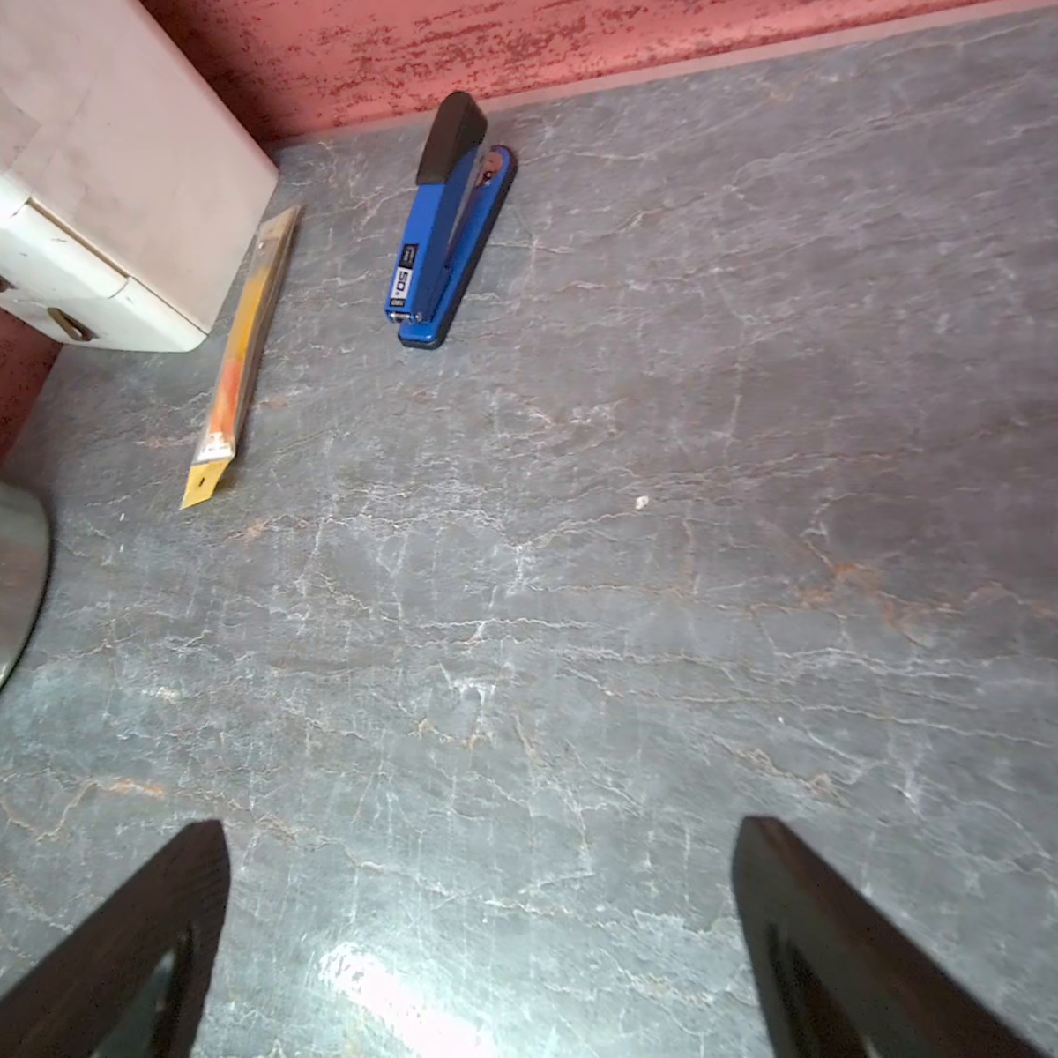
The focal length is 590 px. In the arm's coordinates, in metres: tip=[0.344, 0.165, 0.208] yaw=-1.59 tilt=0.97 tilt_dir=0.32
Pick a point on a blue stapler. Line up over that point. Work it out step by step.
Blue stapler: at (467, 174)
Where the gripper would land: (673, 828)
Offset right in the picture ≈ -0.078 m
Offset up in the picture ≈ 0.364 m
Picture right, in the arm's axes = (cos(yaw), sin(yaw)) = (cos(-1.59), sin(-1.59)) = (-0.019, -1.000)
Picture up, in the arm's axes = (-sin(yaw), cos(yaw)) = (1.000, -0.019)
Move = offset right * picture right + offset up * picture up = -0.078 * (-0.019, -1.000) + 0.364 * (1.000, -0.019) = (0.365, 0.071) m
Goal = tip + move = (0.344, 0.165) + (0.365, 0.071) = (0.709, 0.236) m
Length of the move = sqrt(0.365^2 + 0.071^2) = 0.372 m
Lined up before the move (within 0.02 m)? 0.372 >= 0.02, so no
